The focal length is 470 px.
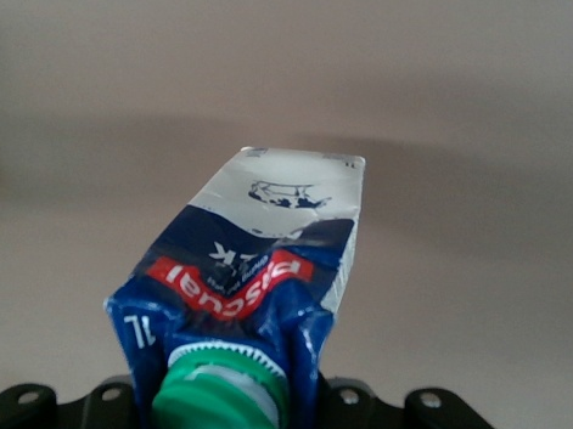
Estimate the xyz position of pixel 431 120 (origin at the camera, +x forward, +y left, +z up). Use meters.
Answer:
(0.412, -0.127, 0.083)

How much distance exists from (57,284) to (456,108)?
1.464ft

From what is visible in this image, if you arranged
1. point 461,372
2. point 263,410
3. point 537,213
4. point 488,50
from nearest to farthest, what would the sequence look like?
1. point 263,410
2. point 488,50
3. point 537,213
4. point 461,372

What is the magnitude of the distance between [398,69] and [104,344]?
44.0 cm

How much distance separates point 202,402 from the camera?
9.7cm

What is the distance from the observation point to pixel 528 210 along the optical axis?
0.448 m

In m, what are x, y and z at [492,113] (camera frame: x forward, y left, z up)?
(0.407, -0.178, 0.088)

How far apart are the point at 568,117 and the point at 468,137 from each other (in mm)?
84

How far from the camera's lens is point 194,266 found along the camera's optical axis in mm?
123

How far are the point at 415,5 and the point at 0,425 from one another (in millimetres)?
379

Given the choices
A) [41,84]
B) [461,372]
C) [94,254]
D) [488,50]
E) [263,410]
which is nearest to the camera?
[263,410]

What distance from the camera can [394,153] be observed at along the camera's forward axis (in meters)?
0.427

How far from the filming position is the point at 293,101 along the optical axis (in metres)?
0.408

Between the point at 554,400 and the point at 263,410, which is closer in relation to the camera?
the point at 263,410

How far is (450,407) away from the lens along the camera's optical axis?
0.341ft

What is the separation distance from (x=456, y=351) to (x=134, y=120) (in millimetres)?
418

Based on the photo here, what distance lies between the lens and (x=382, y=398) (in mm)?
570

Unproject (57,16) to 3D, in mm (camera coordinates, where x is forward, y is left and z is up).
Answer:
(382, 194, 168)

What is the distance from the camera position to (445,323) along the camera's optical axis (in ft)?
1.687

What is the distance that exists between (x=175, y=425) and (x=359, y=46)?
348 millimetres

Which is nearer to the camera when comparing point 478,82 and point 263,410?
point 263,410

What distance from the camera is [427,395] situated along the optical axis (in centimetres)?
10.6
